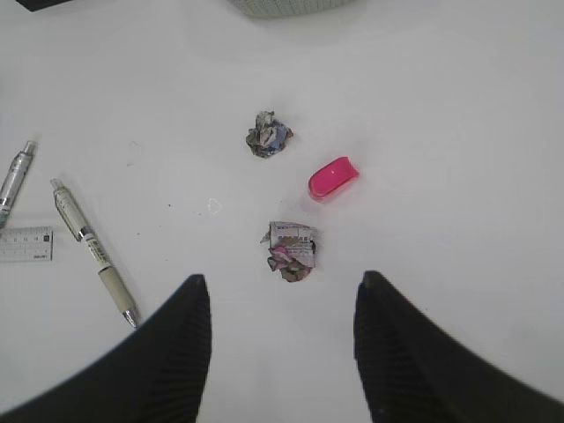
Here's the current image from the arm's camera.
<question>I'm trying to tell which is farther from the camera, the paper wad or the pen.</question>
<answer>The pen</answer>
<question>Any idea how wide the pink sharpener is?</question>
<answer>2.0 centimetres</answer>
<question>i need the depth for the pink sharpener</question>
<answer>31.1 centimetres</answer>
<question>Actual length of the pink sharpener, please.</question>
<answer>3.9 centimetres</answer>
